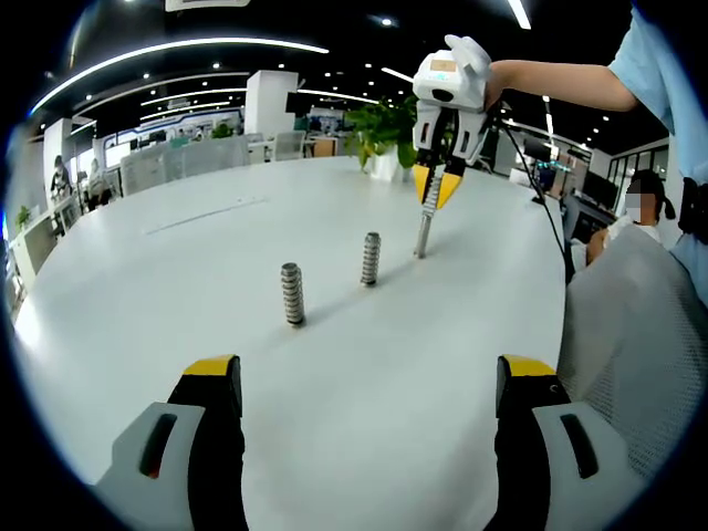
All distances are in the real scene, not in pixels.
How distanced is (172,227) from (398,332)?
44.0 centimetres

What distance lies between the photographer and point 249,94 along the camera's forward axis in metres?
3.92

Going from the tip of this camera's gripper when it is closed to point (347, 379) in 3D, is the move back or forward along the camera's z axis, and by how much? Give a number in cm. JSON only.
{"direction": "forward", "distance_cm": 3.2}

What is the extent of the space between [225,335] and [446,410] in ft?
0.59

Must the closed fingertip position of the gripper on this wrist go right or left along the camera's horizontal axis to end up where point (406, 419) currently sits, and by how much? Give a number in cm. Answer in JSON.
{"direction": "right", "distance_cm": 2.4}

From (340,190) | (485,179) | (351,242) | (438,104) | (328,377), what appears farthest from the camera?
(485,179)

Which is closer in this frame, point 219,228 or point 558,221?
point 219,228

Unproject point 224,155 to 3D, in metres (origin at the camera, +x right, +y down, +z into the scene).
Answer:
(-0.629, -0.463, 0.849)

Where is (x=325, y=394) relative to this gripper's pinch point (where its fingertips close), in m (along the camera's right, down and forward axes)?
(-0.029, 0.032, 0.020)

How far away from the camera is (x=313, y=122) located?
17.111 ft

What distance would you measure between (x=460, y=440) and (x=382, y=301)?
0.15m

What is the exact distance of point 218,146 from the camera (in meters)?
0.82

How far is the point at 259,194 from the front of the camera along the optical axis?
51.5 cm

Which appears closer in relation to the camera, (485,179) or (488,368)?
(488,368)

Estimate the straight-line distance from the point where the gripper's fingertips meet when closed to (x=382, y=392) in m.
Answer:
0.04

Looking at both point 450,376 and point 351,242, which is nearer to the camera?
point 450,376

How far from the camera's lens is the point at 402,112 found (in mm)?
572

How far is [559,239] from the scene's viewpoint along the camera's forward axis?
462mm

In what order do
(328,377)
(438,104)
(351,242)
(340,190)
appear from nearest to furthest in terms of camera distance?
1. (328,377)
2. (438,104)
3. (351,242)
4. (340,190)

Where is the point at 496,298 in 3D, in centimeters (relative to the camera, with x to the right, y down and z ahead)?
(15.5, 4.7, 24.1)

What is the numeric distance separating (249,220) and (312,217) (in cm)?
11.4

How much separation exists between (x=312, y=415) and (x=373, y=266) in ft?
0.50

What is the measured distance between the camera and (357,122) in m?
0.71

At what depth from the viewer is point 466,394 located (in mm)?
138

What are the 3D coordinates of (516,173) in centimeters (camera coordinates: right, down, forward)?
(334.5, -186.2, 410.5)

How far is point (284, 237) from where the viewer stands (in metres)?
0.33

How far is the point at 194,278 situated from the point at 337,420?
0.22m
